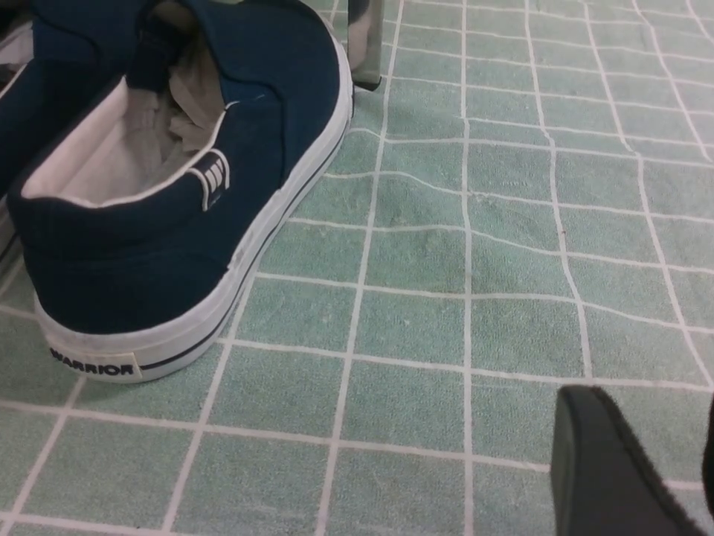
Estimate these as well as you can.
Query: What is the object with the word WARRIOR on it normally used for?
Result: Wearing on the foot
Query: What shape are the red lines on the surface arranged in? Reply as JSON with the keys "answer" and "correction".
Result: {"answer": "a grid", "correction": "The lines are whitish, not red."}
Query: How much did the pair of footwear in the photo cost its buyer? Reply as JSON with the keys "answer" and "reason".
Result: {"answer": null, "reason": "The photo can't show what was paid for it."}
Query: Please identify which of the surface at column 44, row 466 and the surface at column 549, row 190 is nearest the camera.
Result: the surface at column 44, row 466
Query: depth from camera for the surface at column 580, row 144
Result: approximately 40.5 cm
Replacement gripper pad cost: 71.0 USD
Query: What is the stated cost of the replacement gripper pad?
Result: The replacement gripper pad costs 71.0 USD.
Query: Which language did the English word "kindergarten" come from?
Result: The word "kindergarten" came from German.
